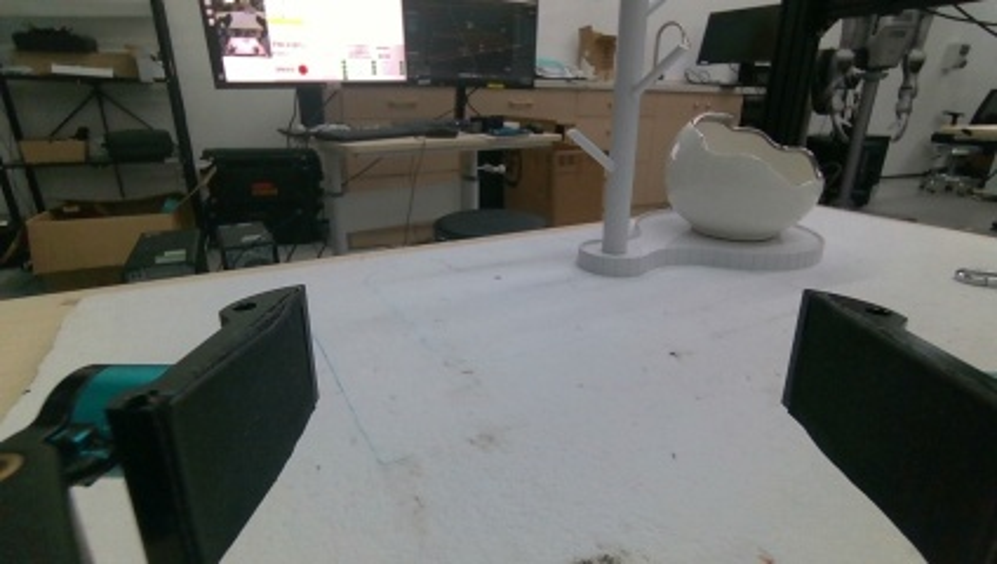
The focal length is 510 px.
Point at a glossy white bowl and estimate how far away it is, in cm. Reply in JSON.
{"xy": [746, 182], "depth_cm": 41.7}
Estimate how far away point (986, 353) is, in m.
0.291
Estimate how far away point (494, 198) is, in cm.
242.2
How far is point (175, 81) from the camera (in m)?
2.315
